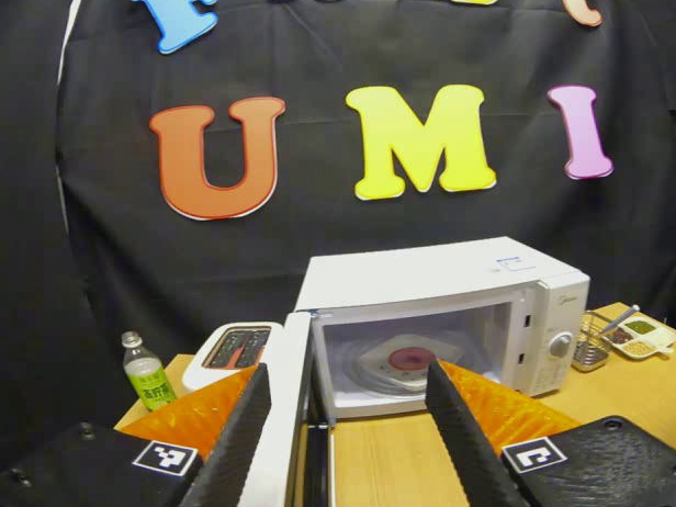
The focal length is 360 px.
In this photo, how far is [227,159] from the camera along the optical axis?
0.686 meters

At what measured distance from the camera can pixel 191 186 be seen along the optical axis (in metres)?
0.682

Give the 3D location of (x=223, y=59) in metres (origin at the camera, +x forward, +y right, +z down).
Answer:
(0.638, -0.264, -0.478)

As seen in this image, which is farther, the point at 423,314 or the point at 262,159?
the point at 262,159

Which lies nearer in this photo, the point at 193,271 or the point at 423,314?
the point at 423,314

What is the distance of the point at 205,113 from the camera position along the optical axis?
0.658 metres

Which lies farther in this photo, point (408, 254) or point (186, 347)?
point (186, 347)

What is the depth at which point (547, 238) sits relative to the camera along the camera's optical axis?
765 mm

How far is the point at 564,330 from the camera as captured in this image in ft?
1.306

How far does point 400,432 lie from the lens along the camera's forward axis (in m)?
0.444

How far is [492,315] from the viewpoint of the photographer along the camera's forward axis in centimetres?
48.8

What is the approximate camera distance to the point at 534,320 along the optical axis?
0.412m

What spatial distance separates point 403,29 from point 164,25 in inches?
22.92

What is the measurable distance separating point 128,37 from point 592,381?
4.158ft

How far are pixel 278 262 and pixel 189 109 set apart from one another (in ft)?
1.401

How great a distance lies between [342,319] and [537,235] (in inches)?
24.16

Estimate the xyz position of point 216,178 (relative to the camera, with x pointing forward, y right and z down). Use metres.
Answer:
(0.690, -0.256, -0.174)

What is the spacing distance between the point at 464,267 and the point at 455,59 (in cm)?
59.1

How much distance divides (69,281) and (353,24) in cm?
93.7

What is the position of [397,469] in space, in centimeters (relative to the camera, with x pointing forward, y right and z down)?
(37.3, 7.2, 32.3)

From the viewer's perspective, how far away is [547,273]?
0.410 meters
